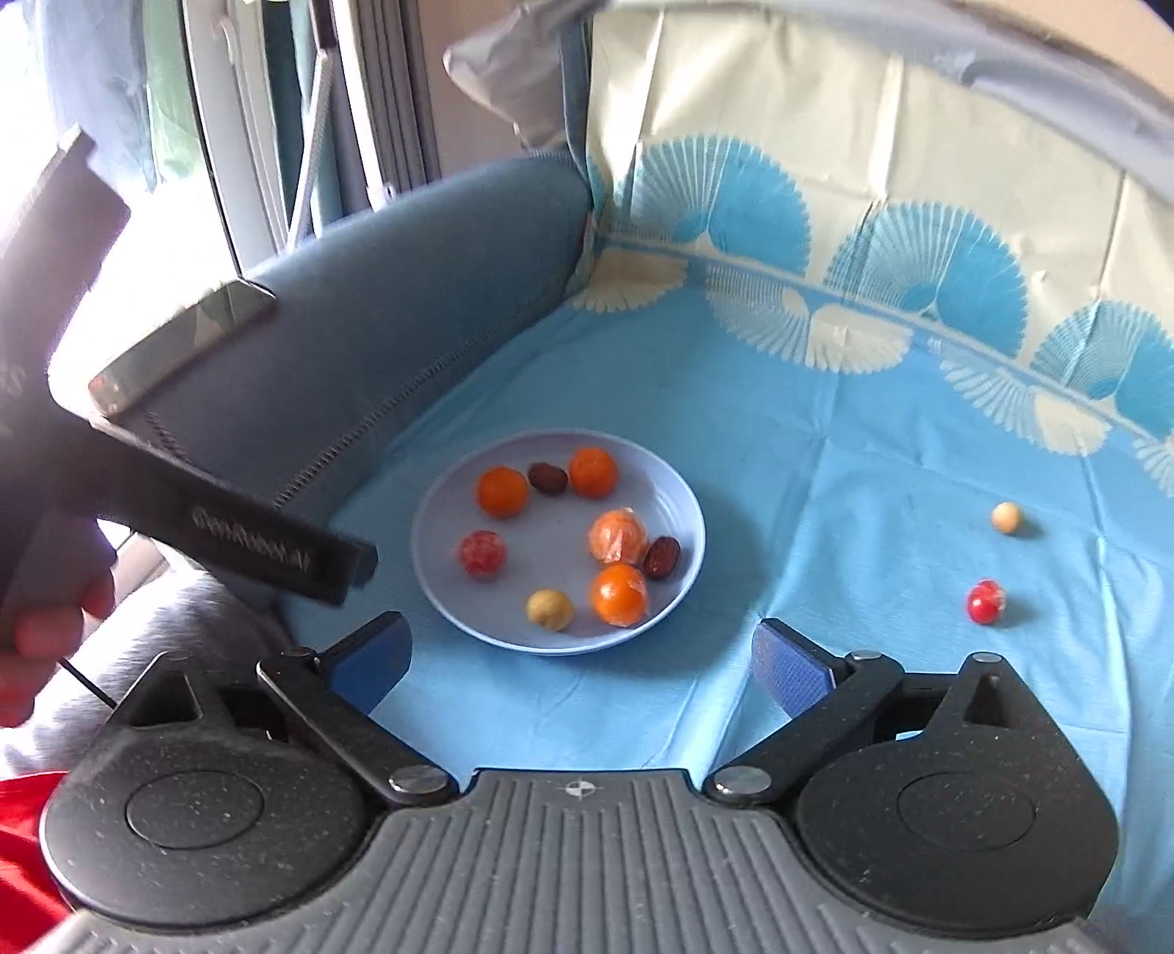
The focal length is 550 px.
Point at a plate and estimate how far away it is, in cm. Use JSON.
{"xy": [441, 578], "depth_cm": 35.4}
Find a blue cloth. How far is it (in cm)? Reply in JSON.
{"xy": [844, 454], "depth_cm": 45.2}
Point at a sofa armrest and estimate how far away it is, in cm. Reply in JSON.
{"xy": [411, 293], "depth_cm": 45.8}
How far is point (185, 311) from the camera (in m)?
0.335
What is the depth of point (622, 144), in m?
0.616
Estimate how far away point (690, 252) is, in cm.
65.9
